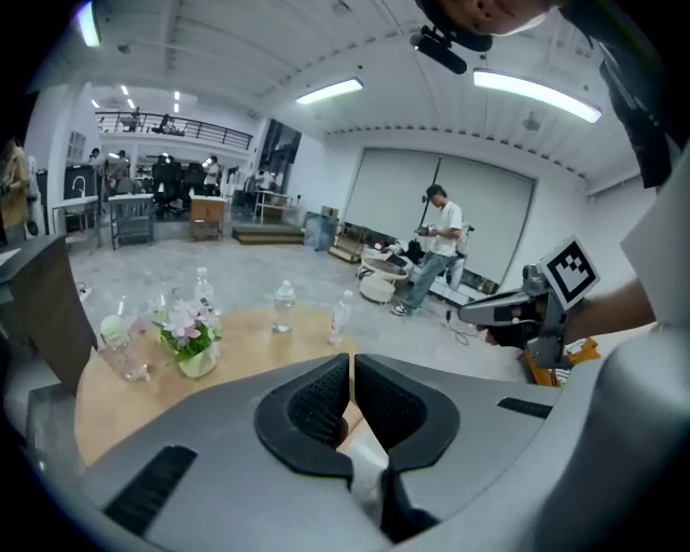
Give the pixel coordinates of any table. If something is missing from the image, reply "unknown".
(242, 349)
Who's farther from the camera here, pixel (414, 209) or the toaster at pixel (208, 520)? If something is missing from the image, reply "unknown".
unknown
